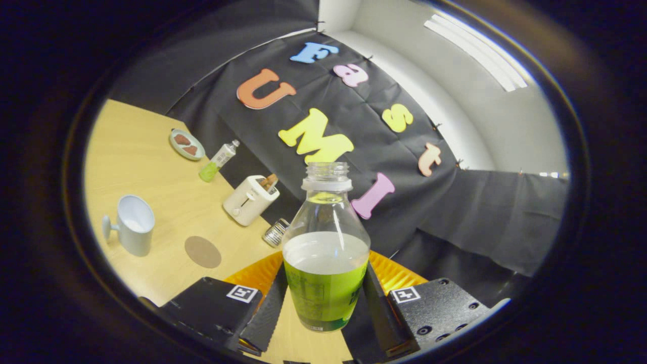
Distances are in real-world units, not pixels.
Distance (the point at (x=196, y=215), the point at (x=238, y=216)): 16.6 cm
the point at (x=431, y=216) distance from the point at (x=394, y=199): 32.0 cm
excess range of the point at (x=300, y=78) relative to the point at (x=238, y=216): 27.2 cm
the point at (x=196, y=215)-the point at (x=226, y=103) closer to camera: the point at (x=196, y=215)
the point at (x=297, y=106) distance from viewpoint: 79.2 cm
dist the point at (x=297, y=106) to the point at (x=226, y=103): 42.9 cm
